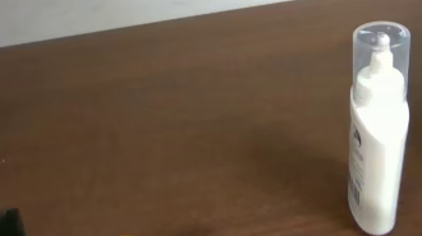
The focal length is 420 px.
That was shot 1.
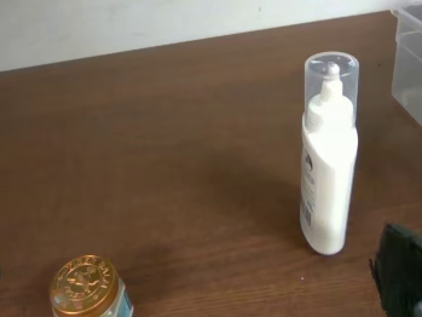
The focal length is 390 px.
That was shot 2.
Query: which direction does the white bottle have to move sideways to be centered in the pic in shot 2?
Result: left
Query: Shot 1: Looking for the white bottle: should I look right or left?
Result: right
